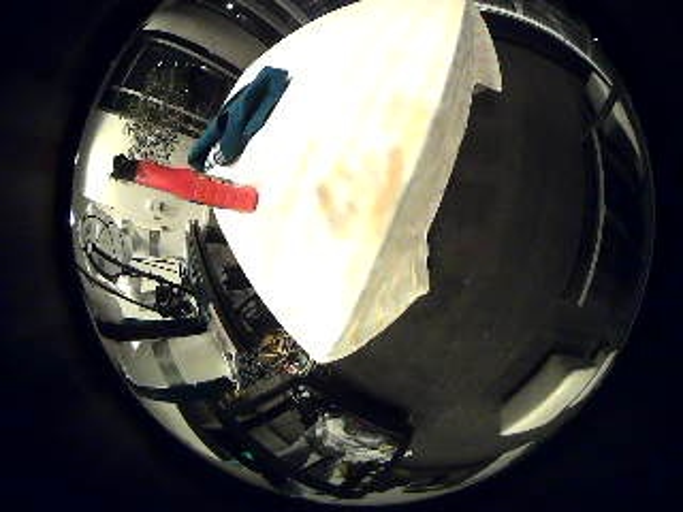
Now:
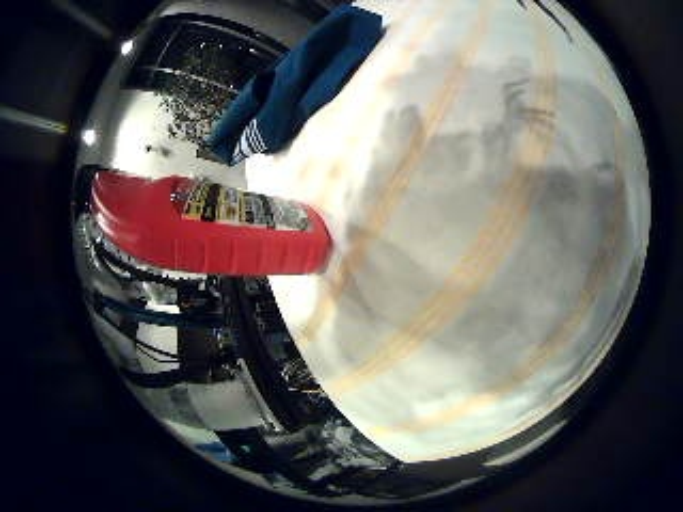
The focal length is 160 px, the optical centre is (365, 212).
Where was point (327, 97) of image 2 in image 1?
[257, 127]
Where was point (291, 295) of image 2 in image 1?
[242, 240]
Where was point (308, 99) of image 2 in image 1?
[247, 129]
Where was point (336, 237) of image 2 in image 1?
[261, 194]
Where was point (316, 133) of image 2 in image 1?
[253, 148]
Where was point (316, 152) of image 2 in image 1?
[253, 159]
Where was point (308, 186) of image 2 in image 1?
[249, 177]
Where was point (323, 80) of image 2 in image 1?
[255, 117]
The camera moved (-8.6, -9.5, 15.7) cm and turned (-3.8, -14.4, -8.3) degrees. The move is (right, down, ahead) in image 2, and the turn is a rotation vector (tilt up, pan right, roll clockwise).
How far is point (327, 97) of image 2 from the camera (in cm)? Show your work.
Same point in image 1: (257, 127)
Lens distortion: too large to triangulate
Depth ≈ 18.3 cm
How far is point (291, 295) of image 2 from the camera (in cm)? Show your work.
Same point in image 1: (242, 240)
Lens distortion: too large to triangulate
Depth ≈ 16.9 cm
